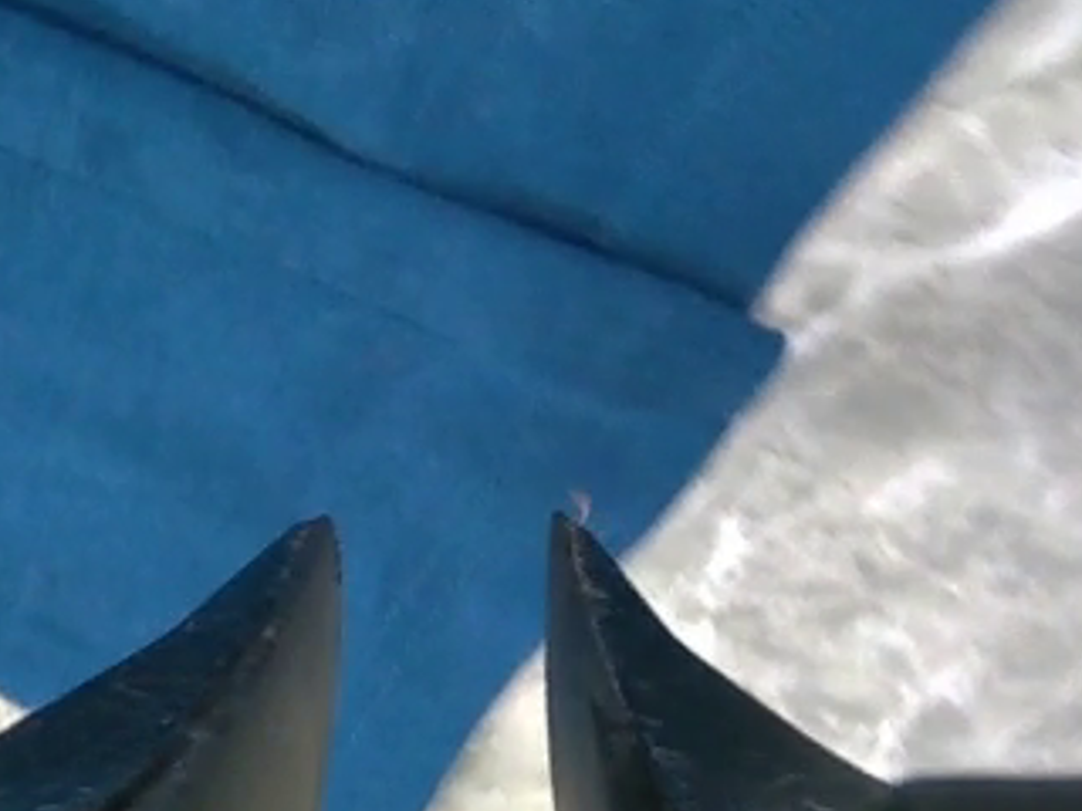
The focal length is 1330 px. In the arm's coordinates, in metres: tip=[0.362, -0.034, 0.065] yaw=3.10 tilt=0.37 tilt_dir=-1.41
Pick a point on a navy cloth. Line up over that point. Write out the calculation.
Navy cloth: at (45, 89)
Going straight down, the gripper lands at: (473, 358)
Error right in the picture ≈ -0.057 m
Error up in the picture ≈ 0.038 m
Picture right, in the arm's axes = (cos(yaw), sin(yaw)) = (cos(3.10), sin(3.10)) = (-0.999, 0.042)
Picture up, in the arm's axes = (-sin(yaw), cos(yaw)) = (-0.042, -0.999)
Move = error right × picture right + error up × picture up = -0.057 × (-0.999, 0.042) + 0.038 × (-0.042, -0.999) = (0.055, -0.040) m
Target = tip + move = (0.362, -0.034) + (0.055, -0.040) = (0.417, -0.074) m
Distance to move = √(0.055² + (-0.040)²) = 0.068 m
Lined up before moving (within 0.02 m)? 0.068 ≥ 0.02, so no
